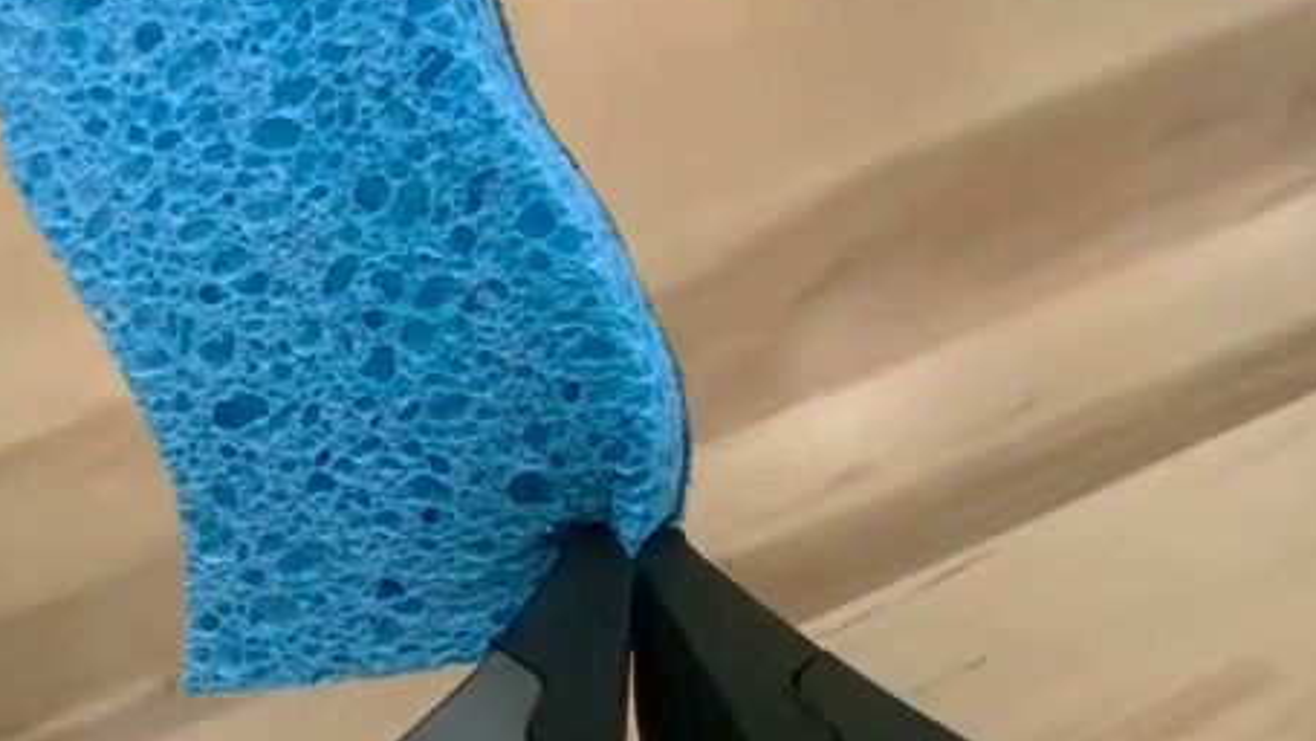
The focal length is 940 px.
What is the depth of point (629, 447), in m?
0.105
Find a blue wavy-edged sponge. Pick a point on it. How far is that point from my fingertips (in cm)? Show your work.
Where the fingertips would meet: pixel (639, 578), depth ~ 11.0 cm
Blue wavy-edged sponge: pixel (319, 209), depth ~ 10.5 cm
Ahead = object depth - fingertip depth = 10.5 - 11.0 = -0.5 cm
Right of the fingertips ~ -3.6 cm
Down from the fingertips ~ -4.2 cm
Total distance = sqrt(ahead**2 + right**2 + down**2) = sqrt((-0.5)**2 + (-3.6)**2 + (-4.2)**2) = 5.6 cm
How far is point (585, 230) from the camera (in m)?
0.103
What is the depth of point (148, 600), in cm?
19.5
